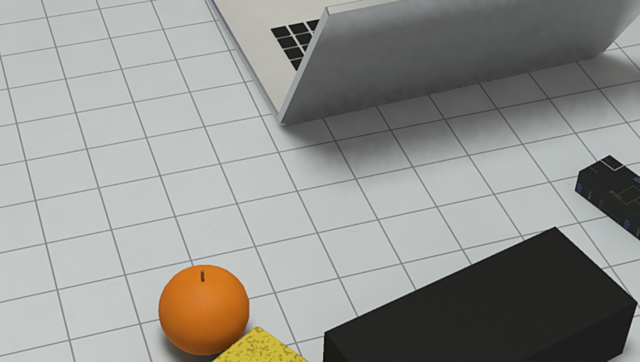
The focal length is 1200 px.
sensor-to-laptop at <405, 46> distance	1.01 meters
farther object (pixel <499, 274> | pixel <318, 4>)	pixel <318, 4>
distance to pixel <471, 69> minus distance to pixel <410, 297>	0.25 meters
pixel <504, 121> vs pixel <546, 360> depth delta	0.27 meters
